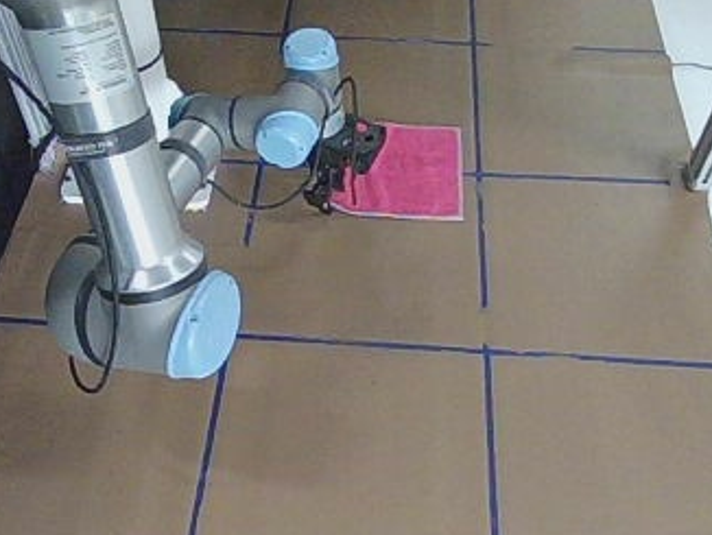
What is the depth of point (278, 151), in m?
1.095
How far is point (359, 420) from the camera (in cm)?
116.9
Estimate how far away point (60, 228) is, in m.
1.380
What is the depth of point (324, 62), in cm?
111.2
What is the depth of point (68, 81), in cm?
68.4
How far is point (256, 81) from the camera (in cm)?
162.3
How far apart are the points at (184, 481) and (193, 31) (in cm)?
106.4
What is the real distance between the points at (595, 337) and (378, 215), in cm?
42.0
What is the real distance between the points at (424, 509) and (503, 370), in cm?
26.8
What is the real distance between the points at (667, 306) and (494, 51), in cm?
71.8
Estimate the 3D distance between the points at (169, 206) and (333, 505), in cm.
48.8
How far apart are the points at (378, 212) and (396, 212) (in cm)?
3.1
